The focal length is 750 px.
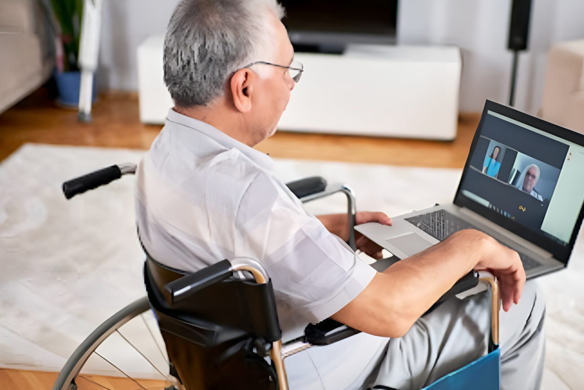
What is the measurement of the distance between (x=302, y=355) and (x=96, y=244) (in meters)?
1.57

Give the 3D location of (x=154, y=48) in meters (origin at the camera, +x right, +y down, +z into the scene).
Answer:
(-0.66, -0.71, 3.70)

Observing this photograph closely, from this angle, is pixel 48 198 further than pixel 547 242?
Yes

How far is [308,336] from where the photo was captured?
3.42ft

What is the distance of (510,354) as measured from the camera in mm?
1401

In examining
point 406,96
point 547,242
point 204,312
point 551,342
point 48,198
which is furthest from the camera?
point 406,96

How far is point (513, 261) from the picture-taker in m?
1.25

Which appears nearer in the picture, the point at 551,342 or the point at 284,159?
the point at 551,342

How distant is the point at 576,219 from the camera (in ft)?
4.72

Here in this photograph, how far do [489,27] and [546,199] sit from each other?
2.49 m

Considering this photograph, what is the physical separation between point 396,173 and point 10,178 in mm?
1579

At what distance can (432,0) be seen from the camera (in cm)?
379

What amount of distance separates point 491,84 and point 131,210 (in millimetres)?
2046

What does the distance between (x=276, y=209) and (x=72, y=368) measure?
0.60m

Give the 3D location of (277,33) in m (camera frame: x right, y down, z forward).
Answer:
(-0.02, -0.24, 1.14)

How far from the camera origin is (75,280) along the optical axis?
2.41 meters

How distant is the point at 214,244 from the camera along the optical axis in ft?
3.51

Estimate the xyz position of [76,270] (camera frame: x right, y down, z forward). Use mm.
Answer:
(-683, 242, 2466)

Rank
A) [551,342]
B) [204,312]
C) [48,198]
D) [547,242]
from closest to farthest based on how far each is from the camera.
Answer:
[204,312] < [547,242] < [551,342] < [48,198]

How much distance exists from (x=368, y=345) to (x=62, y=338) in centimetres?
115

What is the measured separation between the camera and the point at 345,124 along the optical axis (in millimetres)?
3651

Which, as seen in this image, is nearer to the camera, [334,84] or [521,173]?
[521,173]

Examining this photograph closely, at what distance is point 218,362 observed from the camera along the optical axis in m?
1.07
